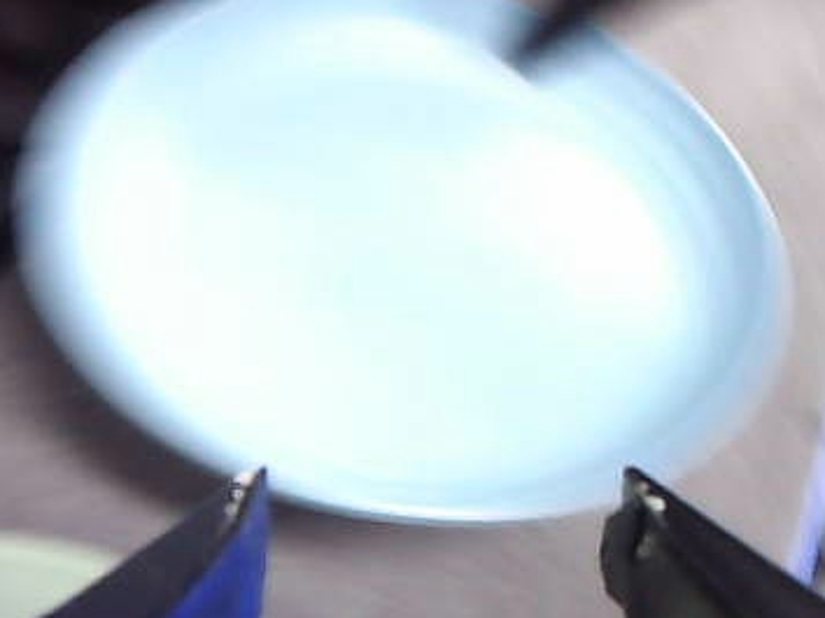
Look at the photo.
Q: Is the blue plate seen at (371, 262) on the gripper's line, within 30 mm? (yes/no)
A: no
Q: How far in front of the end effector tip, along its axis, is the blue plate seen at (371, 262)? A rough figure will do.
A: roughly 237 mm
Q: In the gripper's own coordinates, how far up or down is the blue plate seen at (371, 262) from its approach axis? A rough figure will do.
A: down: 46 mm
